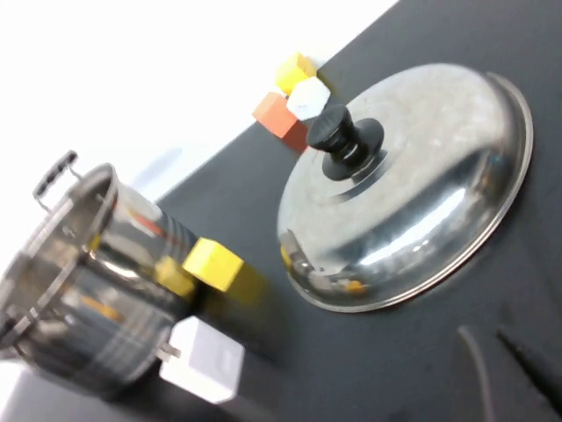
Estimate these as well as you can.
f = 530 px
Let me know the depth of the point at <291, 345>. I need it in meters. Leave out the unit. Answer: 0.413
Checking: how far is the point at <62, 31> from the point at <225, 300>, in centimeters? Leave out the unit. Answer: 40.4
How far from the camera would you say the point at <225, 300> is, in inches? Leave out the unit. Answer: 20.0
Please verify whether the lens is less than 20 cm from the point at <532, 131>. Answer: Nope
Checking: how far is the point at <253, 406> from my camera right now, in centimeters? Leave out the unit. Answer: 40.3
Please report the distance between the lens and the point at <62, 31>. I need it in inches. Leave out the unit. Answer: 25.9
